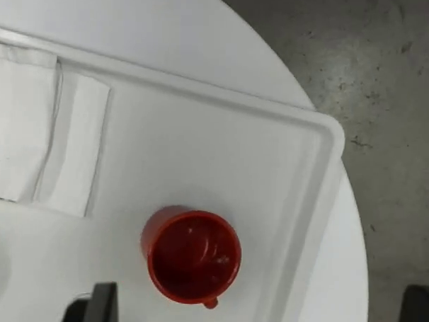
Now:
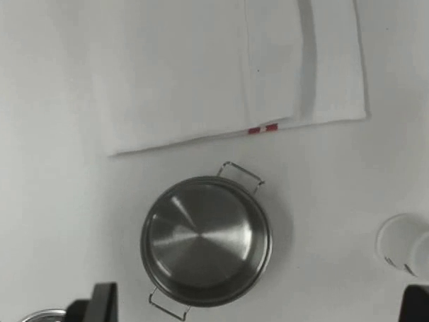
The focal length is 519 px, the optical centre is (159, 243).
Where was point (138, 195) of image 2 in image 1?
out of view
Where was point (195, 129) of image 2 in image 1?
out of view
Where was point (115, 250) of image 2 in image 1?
out of view
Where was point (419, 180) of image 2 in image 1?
[111, 275]
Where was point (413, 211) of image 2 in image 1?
hidden
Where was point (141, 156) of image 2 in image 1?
out of view
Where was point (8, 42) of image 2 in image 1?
out of view
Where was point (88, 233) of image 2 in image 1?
out of view
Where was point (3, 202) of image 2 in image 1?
out of view
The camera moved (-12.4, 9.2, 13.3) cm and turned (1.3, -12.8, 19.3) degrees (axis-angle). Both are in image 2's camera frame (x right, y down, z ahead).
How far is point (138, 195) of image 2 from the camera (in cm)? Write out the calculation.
In image 1: out of view, so can't triangulate
Depth ≈ 42.1 cm
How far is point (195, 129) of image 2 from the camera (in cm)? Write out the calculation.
In image 1: out of view, so can't triangulate
Depth ≈ 40.4 cm
